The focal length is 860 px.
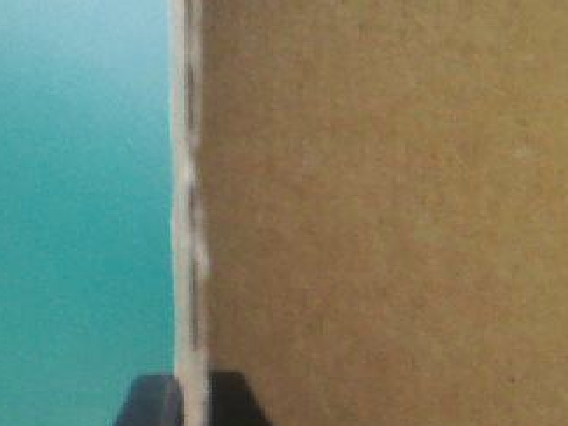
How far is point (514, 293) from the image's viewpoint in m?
0.17

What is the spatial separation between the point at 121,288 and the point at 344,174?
206mm

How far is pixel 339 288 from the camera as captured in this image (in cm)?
16.1

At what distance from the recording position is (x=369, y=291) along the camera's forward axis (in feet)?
0.53

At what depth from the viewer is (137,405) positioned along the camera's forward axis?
0.338ft

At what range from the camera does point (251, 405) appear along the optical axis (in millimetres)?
104

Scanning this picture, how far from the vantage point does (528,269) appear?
0.566 ft

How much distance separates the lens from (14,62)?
384 millimetres

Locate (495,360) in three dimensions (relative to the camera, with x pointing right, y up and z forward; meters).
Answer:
(0.039, -0.028, 0.169)

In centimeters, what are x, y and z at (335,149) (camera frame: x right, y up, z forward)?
(1.0, 1.2, 16.4)

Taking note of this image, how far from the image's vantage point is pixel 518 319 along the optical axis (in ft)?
0.56

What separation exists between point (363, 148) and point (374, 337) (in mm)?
35

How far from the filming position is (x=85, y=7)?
0.37 meters

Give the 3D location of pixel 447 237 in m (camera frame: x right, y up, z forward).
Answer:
(0.030, -0.005, 0.168)
